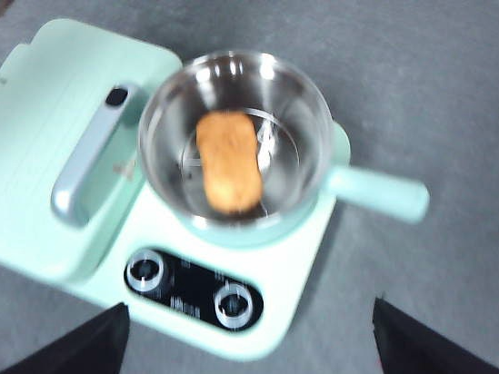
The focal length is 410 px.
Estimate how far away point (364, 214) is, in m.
0.448
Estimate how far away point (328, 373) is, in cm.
40.2
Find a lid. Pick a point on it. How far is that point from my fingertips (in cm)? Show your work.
Where the fingertips would meet: at (254, 314), depth ≈ 12.3 cm
Lid: at (16, 144), depth ≈ 38.5 cm
Ahead = object depth - fingertip depth = 38.5 - 12.3 = 26.2 cm
Right of the fingertips ≈ -21.9 cm
Down from the fingertips ≈ -9.7 cm
Distance = sqrt(ahead^2 + right^2 + down^2) = sqrt(26.2^2 + (-21.9)^2 + (-9.7)^2) = 35.5 cm
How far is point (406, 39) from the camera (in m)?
0.511
